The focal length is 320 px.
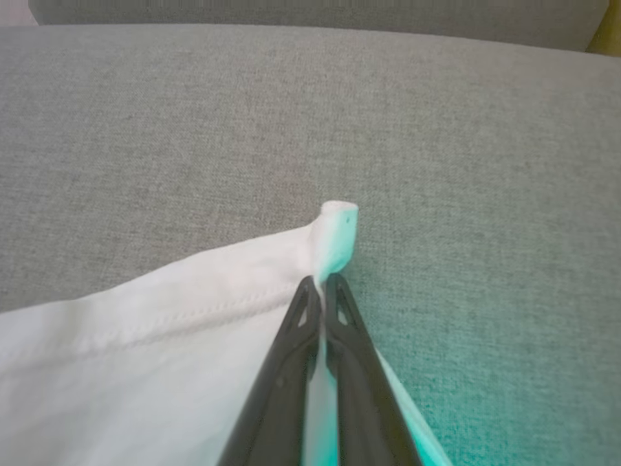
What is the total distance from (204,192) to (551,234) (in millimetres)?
120

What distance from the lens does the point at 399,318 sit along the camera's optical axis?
0.314 ft

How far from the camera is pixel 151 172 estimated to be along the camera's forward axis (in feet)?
0.396

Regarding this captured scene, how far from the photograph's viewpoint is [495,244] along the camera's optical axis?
0.103m

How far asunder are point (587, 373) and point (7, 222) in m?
0.201

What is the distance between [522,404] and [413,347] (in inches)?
1.37

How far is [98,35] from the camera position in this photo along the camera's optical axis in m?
0.166

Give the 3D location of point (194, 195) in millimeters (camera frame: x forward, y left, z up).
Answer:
(116, 41, 13)

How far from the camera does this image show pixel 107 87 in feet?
0.467

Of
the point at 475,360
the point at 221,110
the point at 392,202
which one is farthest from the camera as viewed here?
the point at 221,110

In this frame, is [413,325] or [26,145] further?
[26,145]

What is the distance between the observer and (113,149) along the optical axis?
0.126 metres

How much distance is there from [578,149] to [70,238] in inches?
7.40

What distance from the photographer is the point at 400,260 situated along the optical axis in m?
0.103

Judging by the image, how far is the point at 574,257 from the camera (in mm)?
101

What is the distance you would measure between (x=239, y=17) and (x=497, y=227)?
290mm

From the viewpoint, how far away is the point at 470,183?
113 mm

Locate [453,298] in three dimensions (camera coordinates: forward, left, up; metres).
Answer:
(0.097, -0.045, -0.020)

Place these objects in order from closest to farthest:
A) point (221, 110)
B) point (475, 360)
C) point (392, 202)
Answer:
1. point (475, 360)
2. point (392, 202)
3. point (221, 110)

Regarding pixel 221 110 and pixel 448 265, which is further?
pixel 221 110

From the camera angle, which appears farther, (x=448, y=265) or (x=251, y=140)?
(x=251, y=140)

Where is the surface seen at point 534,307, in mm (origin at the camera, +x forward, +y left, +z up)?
(95, -70, -23)

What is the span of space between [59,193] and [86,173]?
0.012m
